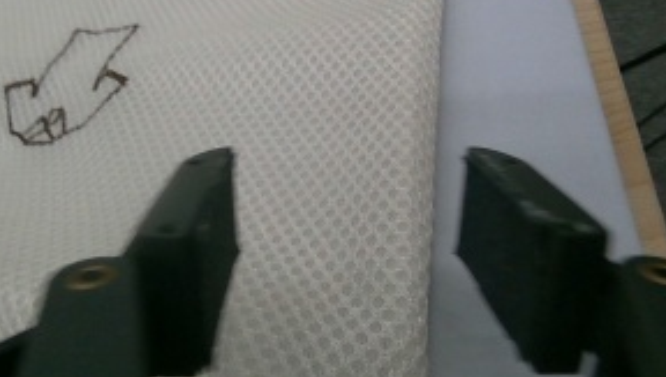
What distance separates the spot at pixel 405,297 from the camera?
About 12.4 centimetres
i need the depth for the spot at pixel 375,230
About 13.7 centimetres
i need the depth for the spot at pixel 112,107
About 19.2 centimetres
